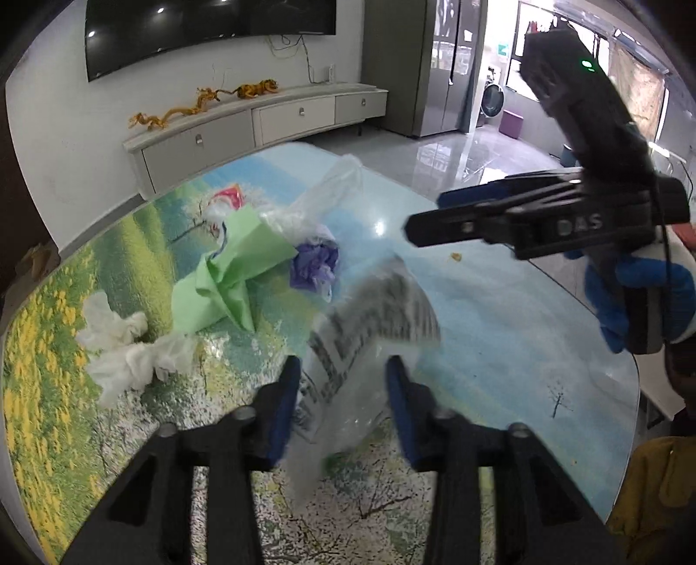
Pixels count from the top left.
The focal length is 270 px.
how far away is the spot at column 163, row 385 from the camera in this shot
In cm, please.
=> Estimated at 13.3 cm.
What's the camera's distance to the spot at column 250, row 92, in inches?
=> The spot at column 250, row 92 sits about 42.2 in away.
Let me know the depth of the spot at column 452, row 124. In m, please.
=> It's 2.008 m away.
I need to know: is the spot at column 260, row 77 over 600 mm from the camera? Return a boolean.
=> true
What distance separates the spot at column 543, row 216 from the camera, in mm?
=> 76 mm or so.
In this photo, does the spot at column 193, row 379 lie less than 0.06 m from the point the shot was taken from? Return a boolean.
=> false
